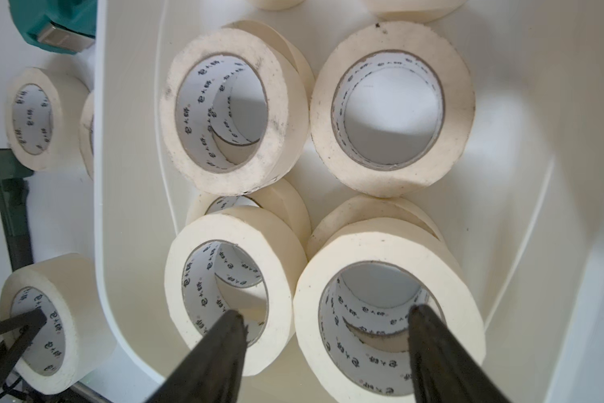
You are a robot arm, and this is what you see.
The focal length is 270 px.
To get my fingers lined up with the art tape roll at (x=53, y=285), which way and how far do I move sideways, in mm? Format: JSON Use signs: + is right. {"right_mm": -262}
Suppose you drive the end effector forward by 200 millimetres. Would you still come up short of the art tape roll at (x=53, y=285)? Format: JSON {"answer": false}
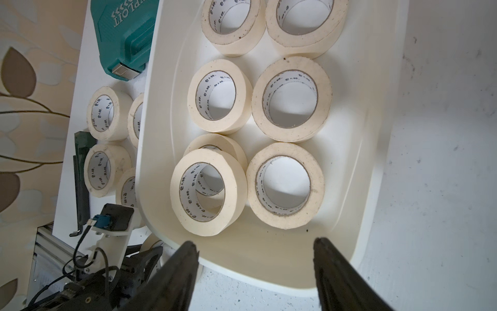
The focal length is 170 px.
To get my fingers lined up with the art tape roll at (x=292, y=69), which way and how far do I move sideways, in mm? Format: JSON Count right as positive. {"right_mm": 59}
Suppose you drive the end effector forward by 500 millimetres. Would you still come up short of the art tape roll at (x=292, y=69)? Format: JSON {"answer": false}
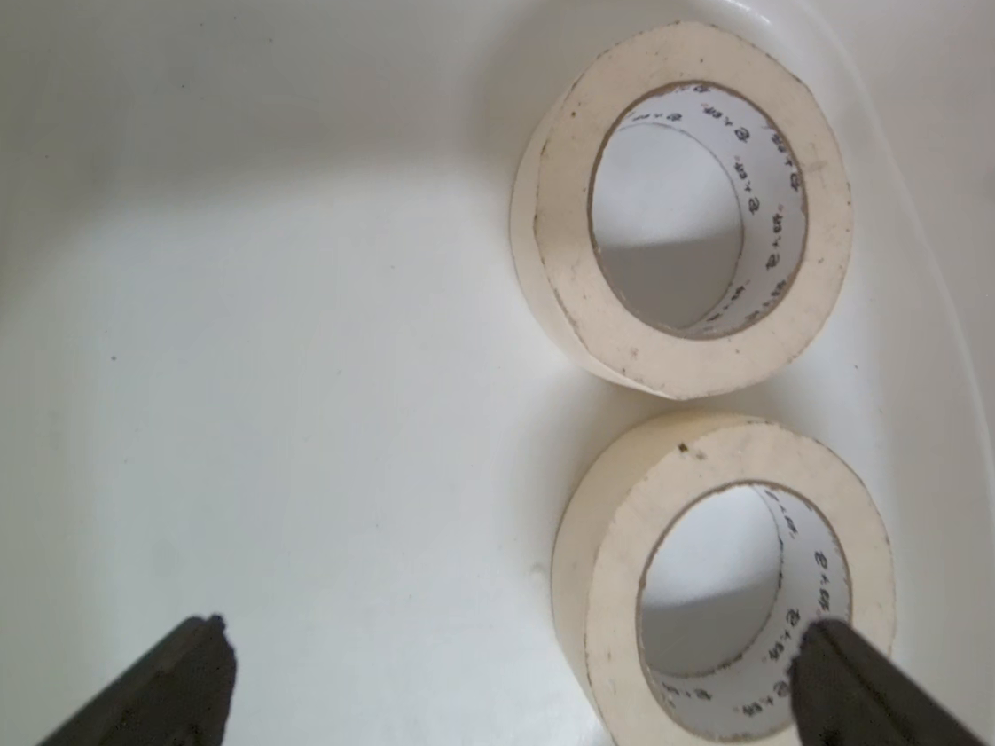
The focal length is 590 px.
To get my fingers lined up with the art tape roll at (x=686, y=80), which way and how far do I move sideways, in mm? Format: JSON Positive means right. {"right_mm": 57}
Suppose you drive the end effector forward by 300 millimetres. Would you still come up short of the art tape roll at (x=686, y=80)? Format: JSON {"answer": false}
